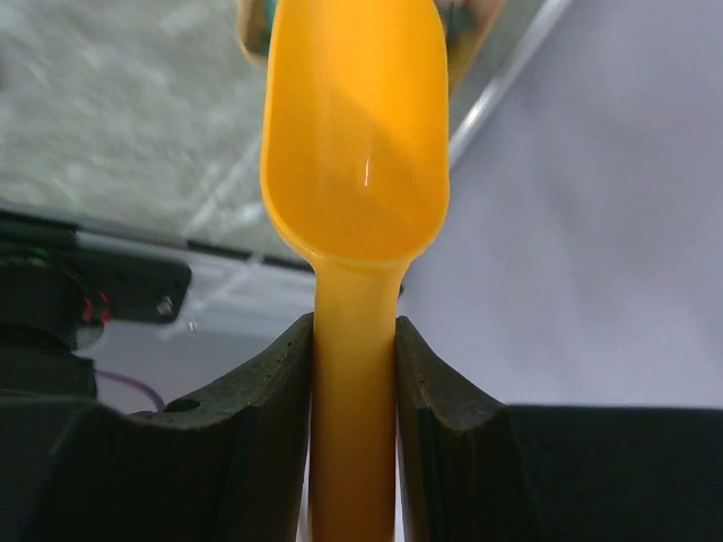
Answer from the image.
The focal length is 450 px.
Operator: Along the optical axis, what's the offset from the surface at (69, 122) to the surface at (258, 180)?
[1] 9.6 cm
[2] 6.0 cm
[3] 24.5 cm
[4] 15.4 cm
Robot: [2] 6.0 cm
Operator: Quick one: how much further out is the surface at (604, 378) than the surface at (346, 454)?
[1] 13.7 cm
[2] 3.5 cm
[3] 27.4 cm
[4] 6.9 cm
Robot: [1] 13.7 cm
Operator: Checking: how far is the surface at (674, 159) from my camera right now?
[1] 23.6 cm
[2] 41.9 cm
Robot: [1] 23.6 cm
Operator: does the camera sit more than 30 cm from the surface at (172, 363)
[1] No
[2] Yes
Robot: [2] Yes
Operator: What's the depth of the surface at (673, 157) in this frame?
[1] 23.7 cm
[2] 13.1 cm
Robot: [1] 23.7 cm
